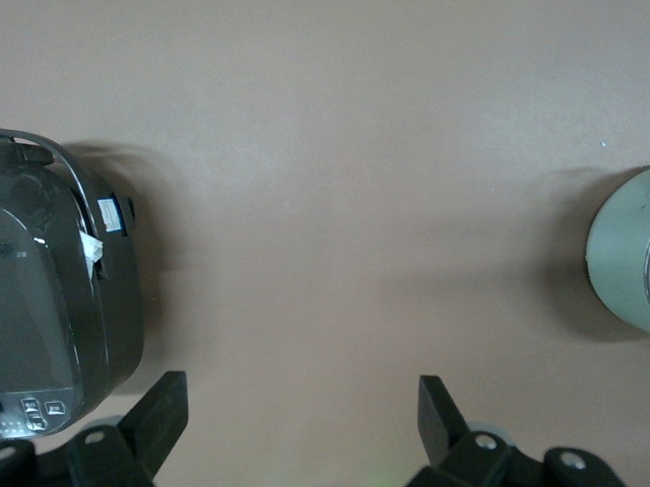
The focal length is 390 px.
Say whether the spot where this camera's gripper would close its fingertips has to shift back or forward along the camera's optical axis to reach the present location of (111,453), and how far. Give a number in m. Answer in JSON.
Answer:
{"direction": "back", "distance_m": 0.065}

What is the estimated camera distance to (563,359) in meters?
0.62

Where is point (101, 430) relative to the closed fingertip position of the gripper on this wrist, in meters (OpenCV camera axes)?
(-0.054, -0.011, -0.054)

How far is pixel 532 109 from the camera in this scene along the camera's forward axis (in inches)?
22.30

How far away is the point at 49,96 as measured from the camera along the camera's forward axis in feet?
1.94

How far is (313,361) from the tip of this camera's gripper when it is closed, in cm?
49.4

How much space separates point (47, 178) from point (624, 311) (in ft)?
2.50

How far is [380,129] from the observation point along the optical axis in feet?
1.90

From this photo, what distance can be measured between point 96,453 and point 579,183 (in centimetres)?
66.3

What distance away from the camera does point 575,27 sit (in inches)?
21.49

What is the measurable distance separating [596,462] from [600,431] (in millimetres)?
708

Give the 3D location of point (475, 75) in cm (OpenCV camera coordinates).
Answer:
(21.2, -24.8, 56.2)

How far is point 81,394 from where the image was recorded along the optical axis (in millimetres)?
474

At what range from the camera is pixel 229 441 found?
67.3cm

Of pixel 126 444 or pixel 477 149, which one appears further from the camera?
pixel 477 149

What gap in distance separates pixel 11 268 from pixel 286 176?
357mm

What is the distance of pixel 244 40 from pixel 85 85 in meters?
0.25

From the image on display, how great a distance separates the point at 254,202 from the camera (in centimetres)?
60.5

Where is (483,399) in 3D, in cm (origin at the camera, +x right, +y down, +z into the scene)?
(25.4, 24.7, 63.8)

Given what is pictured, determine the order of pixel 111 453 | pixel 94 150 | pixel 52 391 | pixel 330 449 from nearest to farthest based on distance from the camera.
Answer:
pixel 111 453 → pixel 52 391 → pixel 94 150 → pixel 330 449

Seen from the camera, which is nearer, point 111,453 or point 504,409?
point 111,453

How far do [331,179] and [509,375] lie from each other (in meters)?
0.42

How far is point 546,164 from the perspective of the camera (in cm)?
57.8

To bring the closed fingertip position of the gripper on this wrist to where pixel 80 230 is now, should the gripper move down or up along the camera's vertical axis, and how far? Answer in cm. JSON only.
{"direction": "up", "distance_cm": 8.3}

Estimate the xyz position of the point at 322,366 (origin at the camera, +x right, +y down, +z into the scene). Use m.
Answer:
(-0.009, 0.194, 0.643)

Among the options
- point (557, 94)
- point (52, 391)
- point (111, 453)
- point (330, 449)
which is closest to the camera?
point (111, 453)

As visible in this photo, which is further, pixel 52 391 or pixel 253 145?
pixel 253 145
